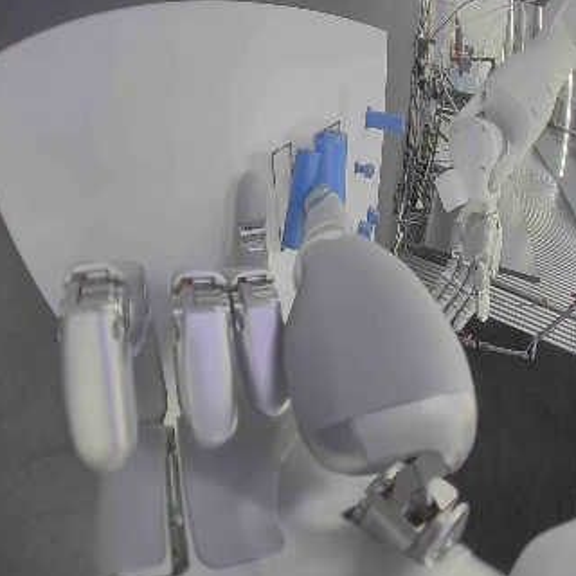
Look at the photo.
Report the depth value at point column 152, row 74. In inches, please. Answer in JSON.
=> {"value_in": 2.8}
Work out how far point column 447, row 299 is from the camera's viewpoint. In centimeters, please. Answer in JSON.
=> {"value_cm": 35.5}
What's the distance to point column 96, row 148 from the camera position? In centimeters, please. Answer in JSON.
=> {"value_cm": 6.5}
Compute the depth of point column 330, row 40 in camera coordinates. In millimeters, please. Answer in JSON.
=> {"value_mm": 153}
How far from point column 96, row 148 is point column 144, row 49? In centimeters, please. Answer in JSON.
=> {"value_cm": 3.6}
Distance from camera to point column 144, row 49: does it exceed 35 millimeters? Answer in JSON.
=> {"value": true}
